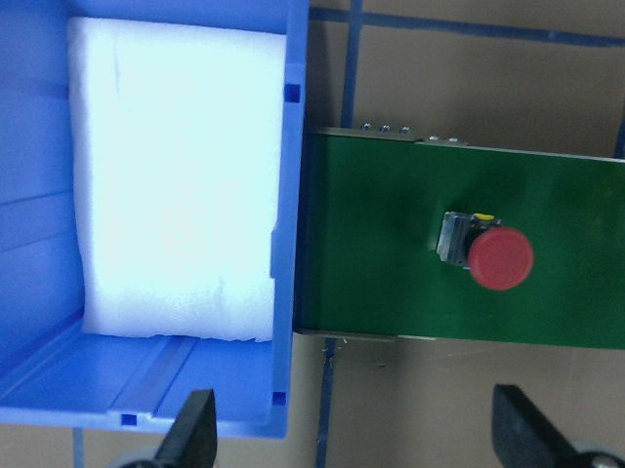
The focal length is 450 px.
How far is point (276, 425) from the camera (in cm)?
29.4
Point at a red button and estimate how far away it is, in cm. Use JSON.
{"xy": [500, 253], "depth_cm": 27.7}
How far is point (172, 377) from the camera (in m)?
0.338
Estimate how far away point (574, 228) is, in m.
0.345
